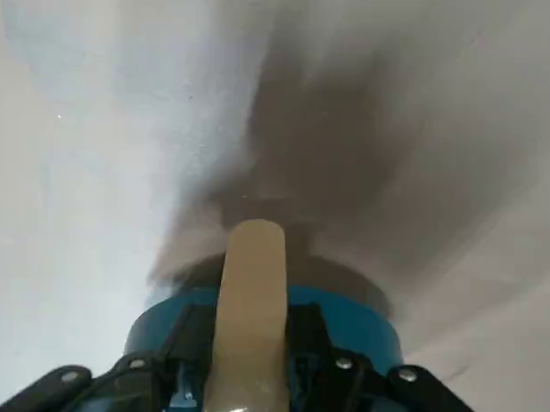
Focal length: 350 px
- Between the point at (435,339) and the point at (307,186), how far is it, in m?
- I get 0.220 m.
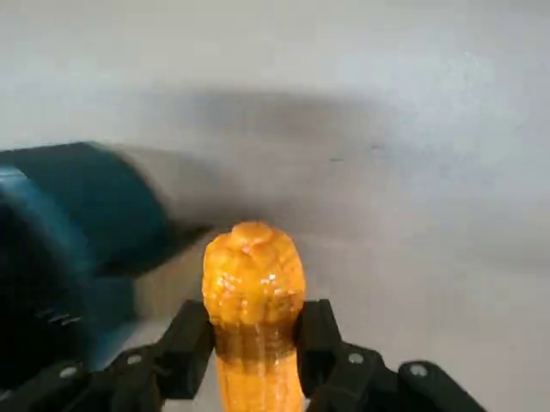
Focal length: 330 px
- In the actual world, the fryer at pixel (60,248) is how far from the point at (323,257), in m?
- The distance is about 0.213 m.
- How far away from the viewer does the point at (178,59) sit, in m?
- Somewhere near 0.288 m.
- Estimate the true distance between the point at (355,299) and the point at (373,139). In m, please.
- Somewhere around 0.153 m.
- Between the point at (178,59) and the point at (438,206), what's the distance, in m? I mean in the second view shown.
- About 0.258 m, straight-line.
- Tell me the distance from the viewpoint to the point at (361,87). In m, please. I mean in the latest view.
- It's roughly 0.268 m from the lens.
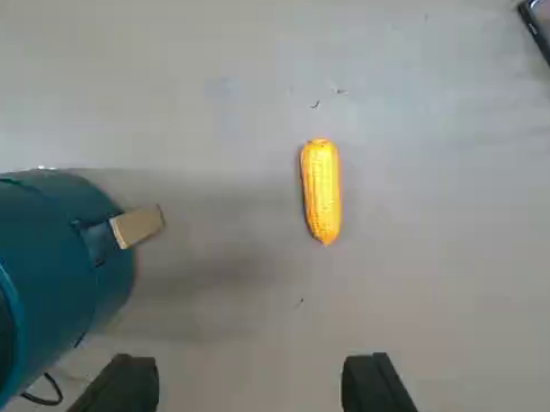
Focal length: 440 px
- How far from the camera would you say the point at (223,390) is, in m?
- Its depth is about 0.624 m.
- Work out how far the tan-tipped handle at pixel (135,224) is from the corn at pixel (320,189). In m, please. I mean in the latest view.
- Roughly 0.226 m.
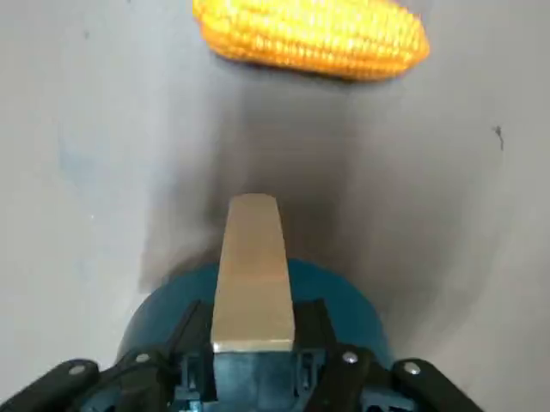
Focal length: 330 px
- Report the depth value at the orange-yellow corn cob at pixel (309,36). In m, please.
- 0.171 m.
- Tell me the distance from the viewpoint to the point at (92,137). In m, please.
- The camera is 0.226 m from the point at (92,137).
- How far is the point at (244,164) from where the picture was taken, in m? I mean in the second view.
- The point at (244,164) sits about 0.304 m away.
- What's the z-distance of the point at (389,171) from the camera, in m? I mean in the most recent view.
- Maybe 0.250 m.
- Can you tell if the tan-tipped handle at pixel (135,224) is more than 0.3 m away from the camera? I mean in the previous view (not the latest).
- Yep
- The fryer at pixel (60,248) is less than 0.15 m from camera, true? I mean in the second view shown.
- Nope
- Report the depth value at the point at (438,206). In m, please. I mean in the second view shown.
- About 0.283 m from the camera.
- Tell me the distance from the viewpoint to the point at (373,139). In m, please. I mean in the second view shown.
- 0.278 m, roughly.
